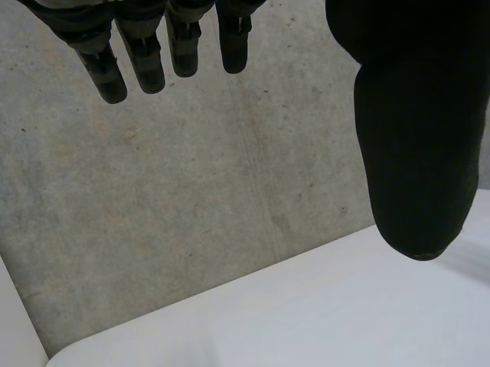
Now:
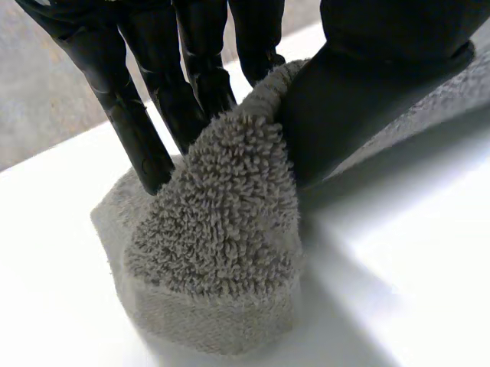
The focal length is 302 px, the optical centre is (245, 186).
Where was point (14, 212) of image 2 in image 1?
out of view
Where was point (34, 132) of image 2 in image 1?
[110, 311]
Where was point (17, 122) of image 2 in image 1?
[100, 303]
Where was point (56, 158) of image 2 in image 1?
[123, 343]
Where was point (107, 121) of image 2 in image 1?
[169, 306]
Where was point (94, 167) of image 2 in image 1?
out of view
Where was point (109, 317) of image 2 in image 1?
out of view
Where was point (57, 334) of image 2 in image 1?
out of view
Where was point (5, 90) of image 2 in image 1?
[100, 279]
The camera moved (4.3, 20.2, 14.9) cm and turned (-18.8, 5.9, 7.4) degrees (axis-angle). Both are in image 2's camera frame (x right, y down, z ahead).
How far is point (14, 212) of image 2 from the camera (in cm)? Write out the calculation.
Match in image 1: out of view, so can't triangulate
Estimated depth ~ 42.6 cm
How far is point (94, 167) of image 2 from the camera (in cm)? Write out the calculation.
Match in image 1: out of view, so can't triangulate
Estimated depth ~ 47.0 cm
